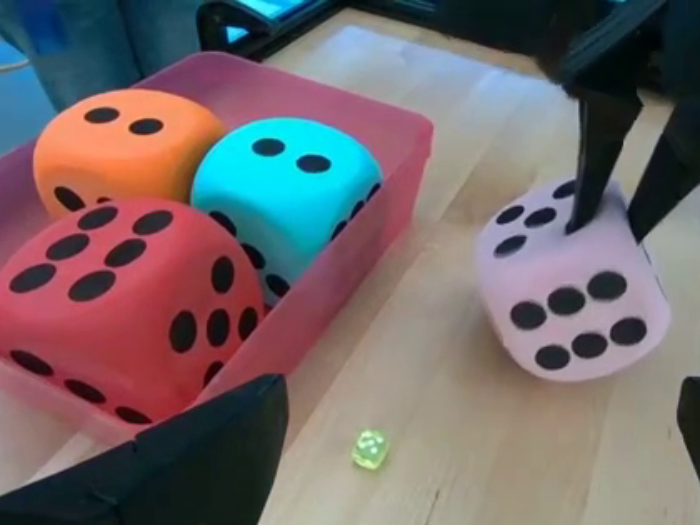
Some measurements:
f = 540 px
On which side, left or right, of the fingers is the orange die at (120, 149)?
I'd say left.
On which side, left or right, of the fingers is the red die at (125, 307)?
I'd say left.
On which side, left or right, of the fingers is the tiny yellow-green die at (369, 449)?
I'd say left.
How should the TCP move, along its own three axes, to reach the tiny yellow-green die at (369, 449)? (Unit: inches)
Shift 2 inches left, 4 inches down and 5 inches forward.
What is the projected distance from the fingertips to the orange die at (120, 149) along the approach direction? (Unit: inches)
7 inches forward.
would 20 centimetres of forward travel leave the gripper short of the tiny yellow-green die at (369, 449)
no
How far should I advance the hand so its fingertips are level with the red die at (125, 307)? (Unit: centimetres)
It's 8 centimetres.
